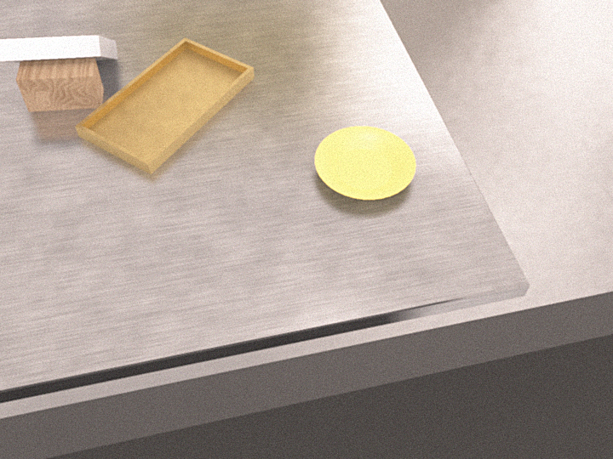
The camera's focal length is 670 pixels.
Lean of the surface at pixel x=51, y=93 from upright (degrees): 0°
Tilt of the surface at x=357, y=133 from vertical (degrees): 60°
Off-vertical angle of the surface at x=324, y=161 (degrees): 60°
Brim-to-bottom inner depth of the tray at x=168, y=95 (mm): 15 millimeters
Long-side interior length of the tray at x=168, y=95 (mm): 248 millimeters
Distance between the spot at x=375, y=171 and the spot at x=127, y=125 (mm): 387 millimeters
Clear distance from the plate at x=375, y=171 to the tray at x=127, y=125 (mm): 183 millimeters
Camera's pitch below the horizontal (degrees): 52°
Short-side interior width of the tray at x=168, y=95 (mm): 130 millimeters
